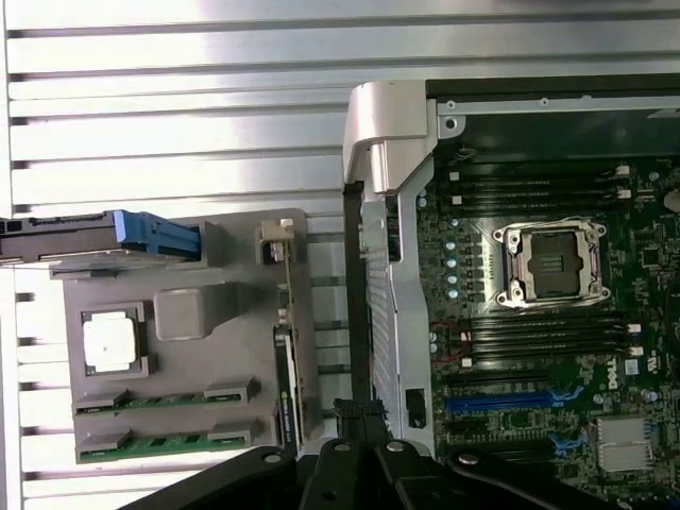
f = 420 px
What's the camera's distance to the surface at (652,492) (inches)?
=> ~14 inches
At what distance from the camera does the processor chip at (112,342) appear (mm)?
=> ~353 millimetres
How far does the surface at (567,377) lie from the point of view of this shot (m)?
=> ~0.36 metres
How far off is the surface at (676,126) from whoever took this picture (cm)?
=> ~28 centimetres
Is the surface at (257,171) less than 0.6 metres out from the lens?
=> yes
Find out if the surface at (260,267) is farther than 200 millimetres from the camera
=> yes
